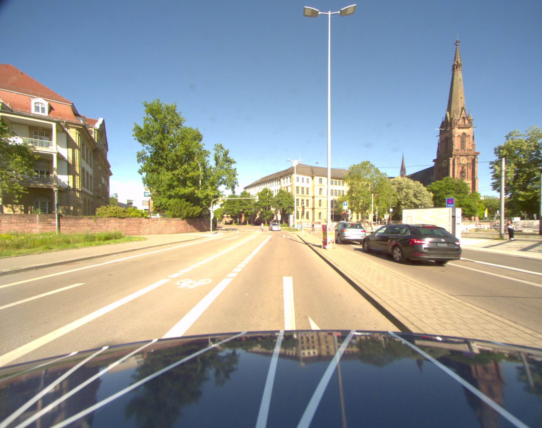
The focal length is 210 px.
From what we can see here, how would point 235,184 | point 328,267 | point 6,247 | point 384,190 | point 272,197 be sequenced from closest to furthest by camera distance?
point 328,267 < point 6,247 < point 235,184 < point 384,190 < point 272,197

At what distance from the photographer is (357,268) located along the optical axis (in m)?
6.64

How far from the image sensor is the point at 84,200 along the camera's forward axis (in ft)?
115

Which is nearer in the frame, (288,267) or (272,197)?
(288,267)

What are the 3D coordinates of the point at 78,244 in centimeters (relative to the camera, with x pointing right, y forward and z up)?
(-1315, 1519, -210)

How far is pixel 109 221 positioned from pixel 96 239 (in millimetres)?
9019

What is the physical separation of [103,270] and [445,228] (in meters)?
22.4

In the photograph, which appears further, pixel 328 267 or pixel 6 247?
pixel 6 247

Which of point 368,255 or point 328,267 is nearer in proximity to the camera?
point 328,267

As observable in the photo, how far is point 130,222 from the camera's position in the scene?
2566 cm

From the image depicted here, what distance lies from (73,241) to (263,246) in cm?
1282

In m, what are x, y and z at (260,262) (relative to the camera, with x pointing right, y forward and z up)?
(-0.41, 8.95, -2.08)

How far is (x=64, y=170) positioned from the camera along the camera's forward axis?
31.3 metres

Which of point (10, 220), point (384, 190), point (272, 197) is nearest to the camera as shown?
point (10, 220)

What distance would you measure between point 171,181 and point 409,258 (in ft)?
114

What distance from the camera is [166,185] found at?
33179mm

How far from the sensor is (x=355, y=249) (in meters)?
12.4

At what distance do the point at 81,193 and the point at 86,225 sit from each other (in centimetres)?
1337

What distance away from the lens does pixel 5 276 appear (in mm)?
7532

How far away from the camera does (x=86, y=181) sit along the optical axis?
36.4 meters

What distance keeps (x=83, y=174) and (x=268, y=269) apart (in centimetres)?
4105

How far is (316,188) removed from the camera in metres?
79.5

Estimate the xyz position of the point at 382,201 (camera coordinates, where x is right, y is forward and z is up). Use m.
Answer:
(32.80, 59.86, 3.47)
